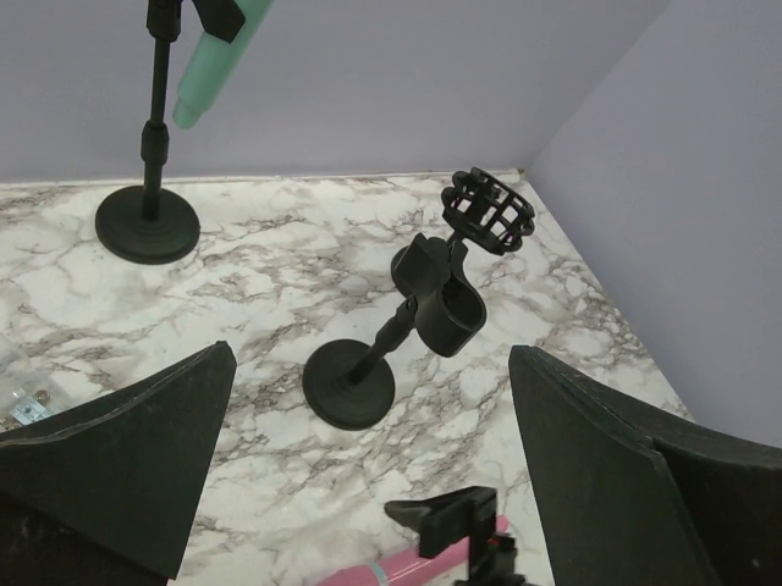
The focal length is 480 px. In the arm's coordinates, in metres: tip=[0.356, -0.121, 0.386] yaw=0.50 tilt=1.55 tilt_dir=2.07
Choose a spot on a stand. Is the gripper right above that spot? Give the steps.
Stand: pixel (348, 385)
Going straight down, the gripper lands at: (218, 560)
Gap right in the image ≈ 0.099 m
Gap up in the image ≈ 0.182 m
Image right, in the arm's axes = (cos(yaw), sin(yaw)) = (cos(0.50), sin(0.50)) = (0.878, 0.479)
Image up, in the arm's axes = (-sin(yaw), cos(yaw)) = (-0.479, 0.878)
Move = gap right × image right + gap up × image up = 0.099 × (0.878, 0.479) + 0.182 × (-0.479, 0.878) = (0.000, 0.207) m
New position = tip + move = (0.356, -0.121) + (0.000, 0.207) = (0.356, 0.086) m
Distance to move = √(0.000² + 0.207²) = 0.207 m
Lined up (within 0.02 m)? 0.207 ≥ 0.02, so no
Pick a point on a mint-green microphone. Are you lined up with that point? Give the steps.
Mint-green microphone: pixel (215, 57)
Going straight down, the gripper lands at: (218, 560)
Gap right in the image ≈ -0.107 m
Gap up in the image ≈ 0.307 m
Image right, in the arm's axes = (cos(yaw), sin(yaw)) = (cos(0.50), sin(0.50)) = (0.878, 0.479)
Image up, in the arm's axes = (-sin(yaw), cos(yaw)) = (-0.479, 0.878)
Move = gap right × image right + gap up × image up = -0.107 × (0.878, 0.479) + 0.307 × (-0.479, 0.878) = (-0.241, 0.218) m
New position = tip + move = (0.356, -0.121) + (-0.241, 0.218) = (0.115, 0.097) m
Distance to move = √((-0.241)² + 0.218²) = 0.325 m
Lined up (within 0.02 m)? 0.325 ≥ 0.02, so no
